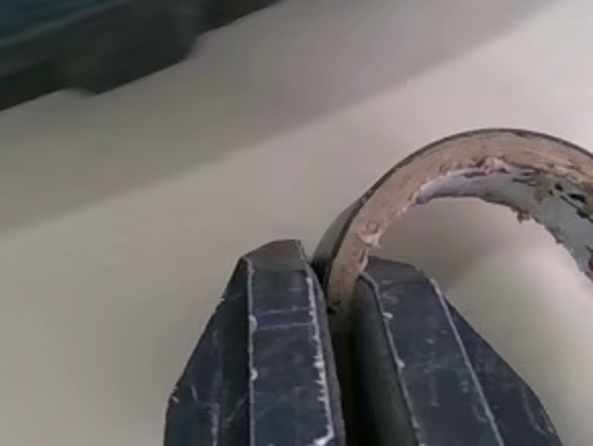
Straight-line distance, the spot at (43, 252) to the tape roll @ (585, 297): 0.08 m.
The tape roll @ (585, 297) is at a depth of 0.12 m.
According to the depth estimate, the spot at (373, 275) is 0.09 m from the camera.
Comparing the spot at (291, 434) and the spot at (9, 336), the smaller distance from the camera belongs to the spot at (291, 434).
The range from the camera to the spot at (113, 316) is 0.11 m.
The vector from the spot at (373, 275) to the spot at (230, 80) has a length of 0.05 m.
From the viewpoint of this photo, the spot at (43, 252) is 0.12 m away.
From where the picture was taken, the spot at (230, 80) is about 0.12 m away.
